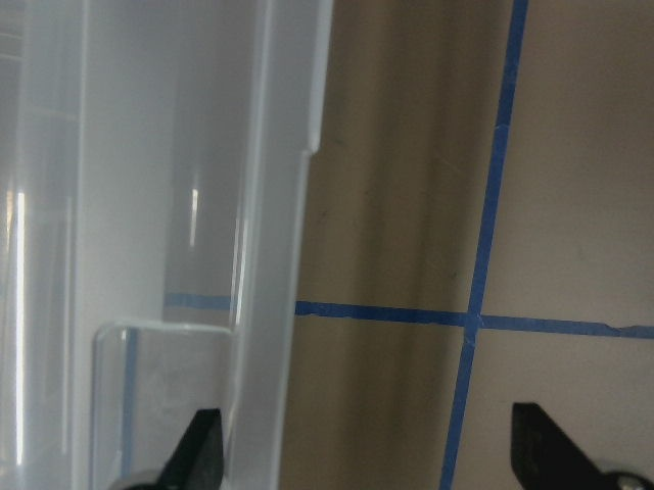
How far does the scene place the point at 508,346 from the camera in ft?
1.137

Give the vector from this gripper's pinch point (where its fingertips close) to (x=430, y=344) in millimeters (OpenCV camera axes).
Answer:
(61, 14, 180)

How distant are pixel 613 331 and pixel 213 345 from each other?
0.291 meters

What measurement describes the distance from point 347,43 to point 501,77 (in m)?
0.104

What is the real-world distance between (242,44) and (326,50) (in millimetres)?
52

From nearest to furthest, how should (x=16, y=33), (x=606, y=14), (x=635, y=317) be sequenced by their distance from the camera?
(x=16, y=33) → (x=606, y=14) → (x=635, y=317)

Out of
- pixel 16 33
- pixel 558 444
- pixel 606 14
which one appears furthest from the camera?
pixel 606 14

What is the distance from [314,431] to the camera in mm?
343

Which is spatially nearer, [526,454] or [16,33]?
[526,454]

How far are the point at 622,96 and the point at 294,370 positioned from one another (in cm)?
29.5

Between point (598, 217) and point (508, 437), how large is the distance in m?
0.178

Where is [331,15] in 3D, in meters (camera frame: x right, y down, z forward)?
(0.002, -0.144, 0.299)

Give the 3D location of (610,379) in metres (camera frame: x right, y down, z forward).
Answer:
(0.213, 0.102, 0.359)

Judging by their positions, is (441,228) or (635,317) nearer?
(441,228)

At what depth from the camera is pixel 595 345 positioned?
353mm

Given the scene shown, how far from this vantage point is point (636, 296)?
1.147ft

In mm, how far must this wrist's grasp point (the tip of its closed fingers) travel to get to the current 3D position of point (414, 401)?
201

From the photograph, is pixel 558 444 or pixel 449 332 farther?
pixel 449 332

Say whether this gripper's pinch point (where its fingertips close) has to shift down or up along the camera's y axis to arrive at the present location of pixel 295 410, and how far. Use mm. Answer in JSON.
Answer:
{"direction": "down", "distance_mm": 61}

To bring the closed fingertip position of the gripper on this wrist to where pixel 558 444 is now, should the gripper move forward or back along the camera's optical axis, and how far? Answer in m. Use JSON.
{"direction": "back", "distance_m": 0.042}

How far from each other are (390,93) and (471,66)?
56 mm

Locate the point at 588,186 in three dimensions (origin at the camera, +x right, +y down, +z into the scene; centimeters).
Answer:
(18.1, -4.1, 33.3)

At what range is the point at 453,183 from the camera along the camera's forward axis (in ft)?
1.060

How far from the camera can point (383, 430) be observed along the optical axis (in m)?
0.348

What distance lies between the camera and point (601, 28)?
316 mm

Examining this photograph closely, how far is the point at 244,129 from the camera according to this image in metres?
0.304

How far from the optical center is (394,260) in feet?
1.076
